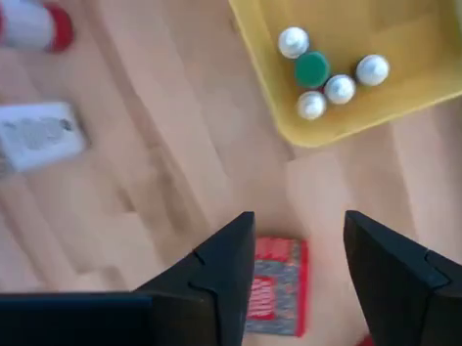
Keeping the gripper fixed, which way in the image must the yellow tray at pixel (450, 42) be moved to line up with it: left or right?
left

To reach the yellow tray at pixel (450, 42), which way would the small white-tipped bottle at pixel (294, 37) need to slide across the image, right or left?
right

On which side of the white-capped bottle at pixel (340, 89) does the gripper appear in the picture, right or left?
left

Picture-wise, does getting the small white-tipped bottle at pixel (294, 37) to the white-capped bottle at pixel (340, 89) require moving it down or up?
down

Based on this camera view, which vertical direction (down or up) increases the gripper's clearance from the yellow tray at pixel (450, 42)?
down

